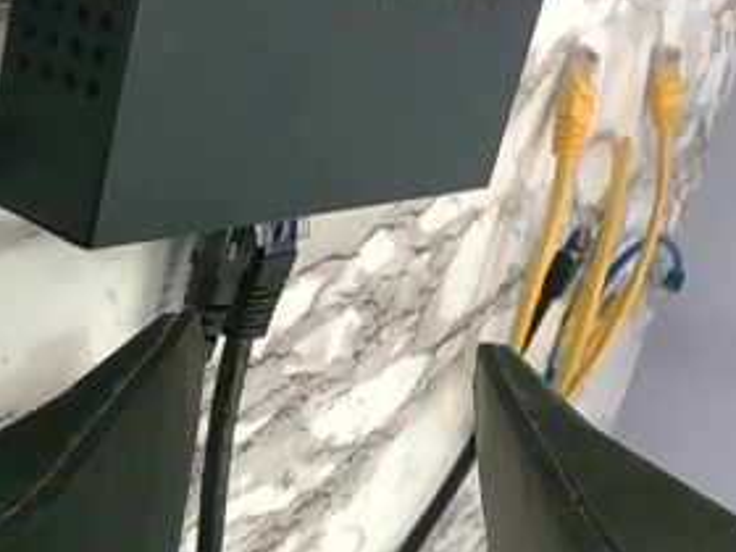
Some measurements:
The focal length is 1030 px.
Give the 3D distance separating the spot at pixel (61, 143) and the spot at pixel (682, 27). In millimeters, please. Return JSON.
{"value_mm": 433}
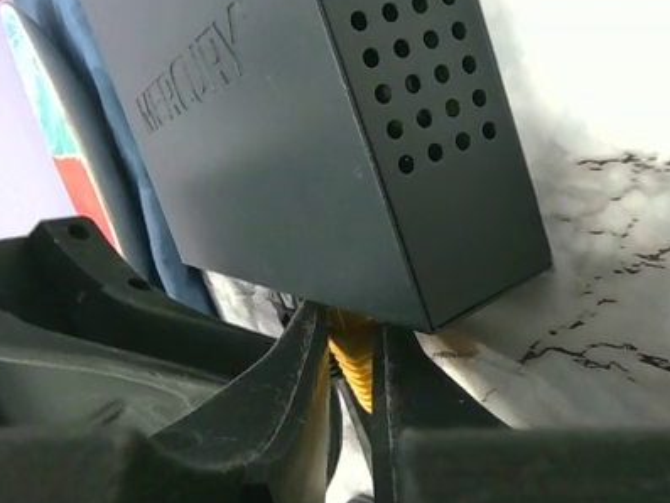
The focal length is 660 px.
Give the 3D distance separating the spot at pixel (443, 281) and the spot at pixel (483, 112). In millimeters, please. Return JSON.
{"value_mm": 25}
